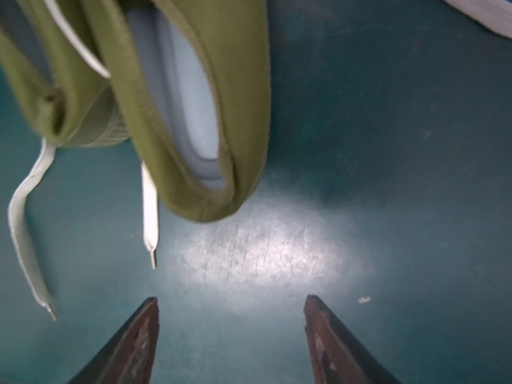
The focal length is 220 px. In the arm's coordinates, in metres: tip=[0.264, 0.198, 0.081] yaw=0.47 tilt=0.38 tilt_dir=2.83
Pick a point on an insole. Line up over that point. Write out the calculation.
Insole: at (175, 77)
Where the gripper would land: (252, 240)
Gap right in the picture ≈ -0.037 m
Gap up in the picture ≈ 0.100 m
Picture right, in the arm's axes = (cos(yaw), sin(yaw)) = (cos(0.47), sin(0.47)) = (0.892, 0.453)
Picture up, in the arm's axes = (-sin(yaw), cos(yaw)) = (-0.453, 0.892)
Move = gap right · picture right + gap up · picture up = -0.037 · (0.892, 0.453) + 0.100 · (-0.453, 0.892) = (-0.078, 0.072) m
Goal = tip + move = (0.264, 0.198) + (-0.078, 0.072) = (0.186, 0.270) m
Length of the move = √((-0.078)² + 0.072²) = 0.106 m
Lined up before the move (within 0.02 m)? 0.106 ≥ 0.02, so no
